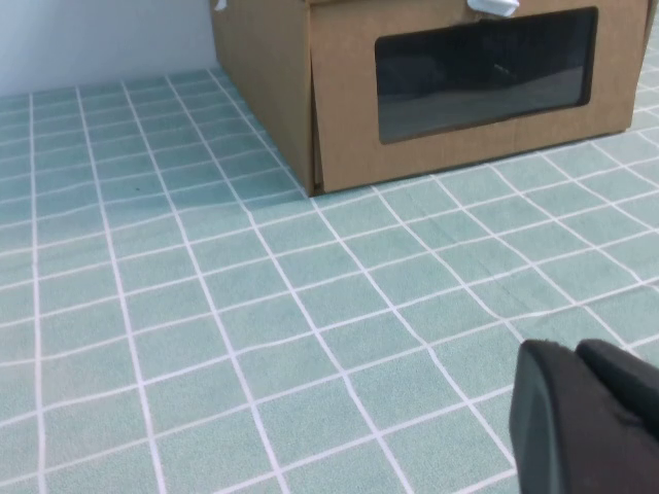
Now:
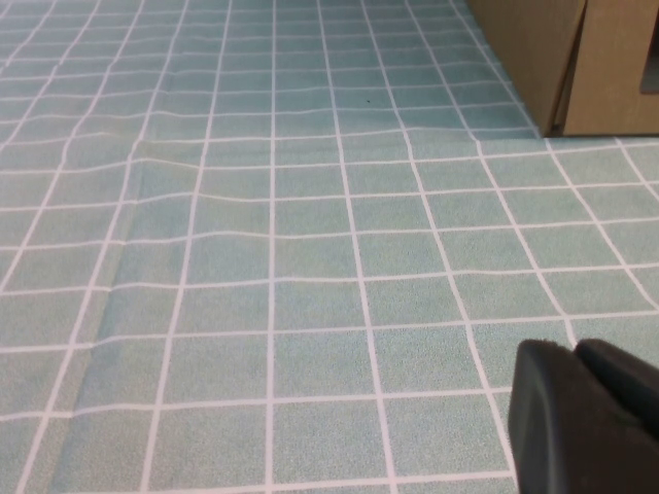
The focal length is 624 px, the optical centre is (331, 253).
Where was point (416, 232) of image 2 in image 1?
[196, 318]
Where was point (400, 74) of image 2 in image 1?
[168, 156]
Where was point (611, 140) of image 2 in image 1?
[368, 189]
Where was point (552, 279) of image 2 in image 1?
[330, 336]
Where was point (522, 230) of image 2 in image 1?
[299, 292]
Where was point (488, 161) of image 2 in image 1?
[261, 229]
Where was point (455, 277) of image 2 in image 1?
[238, 357]
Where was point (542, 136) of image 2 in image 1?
[308, 196]
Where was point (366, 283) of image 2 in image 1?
[146, 387]
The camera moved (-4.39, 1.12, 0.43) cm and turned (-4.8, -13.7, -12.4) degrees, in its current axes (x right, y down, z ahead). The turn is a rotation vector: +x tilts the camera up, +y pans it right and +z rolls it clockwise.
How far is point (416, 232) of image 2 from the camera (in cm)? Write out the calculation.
Same point in image 1: (196, 318)
Lens distortion: small
Without the rotation = (196, 318) rotated by (4.8, 13.7, 12.4) degrees = (342, 251)
Parallax in x = 342 - 416 = -74 px
Pixels from centre = 342 - 331 = 11 px
Depth = (focal length × move right - pixels from centre × move ahead) / parallax = (624 × (-4.39) - 11 × 0.43) / (-74) = (-2739.36 - 4.73) / (-74) = -2744.09 / (-74) = 37.1 cm
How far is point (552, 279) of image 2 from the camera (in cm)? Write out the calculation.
Same point in image 1: (330, 336)
Lens distortion: small
Without the rotation = (330, 336) rotated by (4.8, 13.7, 12.4) degrees = (468, 299)
Parallax in x = 468 - 552 = -84 px
Pixels from centre = 468 - 331 = 137 px
Depth = (focal length × move right - pixels from centre × move ahead) / parallax = (624 × (-4.39) - 137 × 0.43) / (-84) = (-2739.36 - 58.91) / (-84) = -2798.27 / (-84) = 33.3 cm
